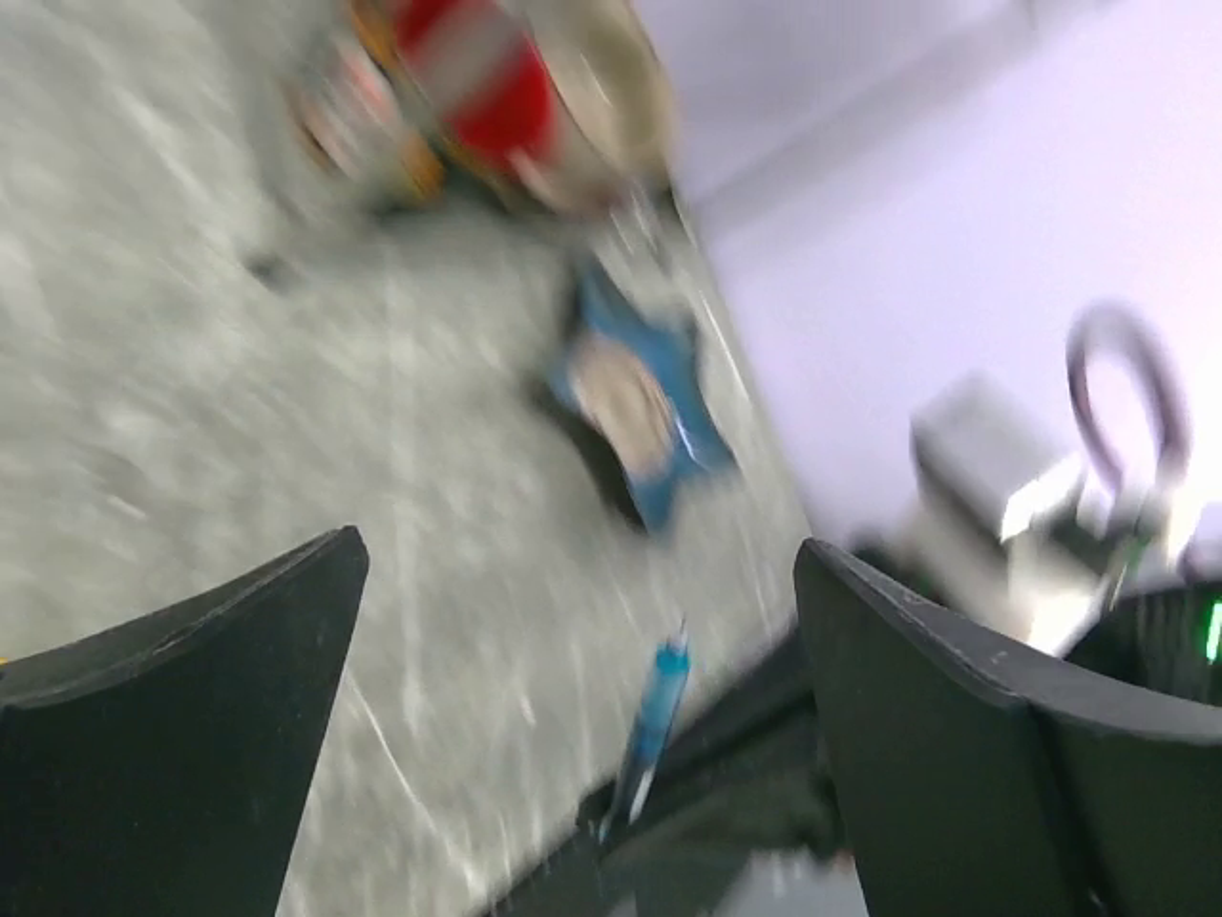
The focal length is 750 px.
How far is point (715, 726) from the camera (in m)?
0.236
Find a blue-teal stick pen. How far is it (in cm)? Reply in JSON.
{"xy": [673, 663], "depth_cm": 17.8}
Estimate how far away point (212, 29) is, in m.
0.422
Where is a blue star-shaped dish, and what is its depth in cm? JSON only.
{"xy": [625, 400], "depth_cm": 59.4}
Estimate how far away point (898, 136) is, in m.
0.689
